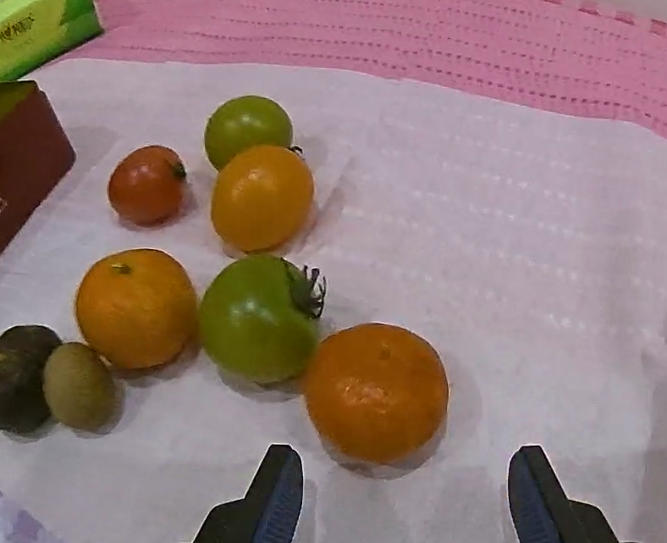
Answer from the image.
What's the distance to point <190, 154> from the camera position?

23.8 cm.

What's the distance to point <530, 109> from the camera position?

22.8 cm.

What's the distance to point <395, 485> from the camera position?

13.2 cm.

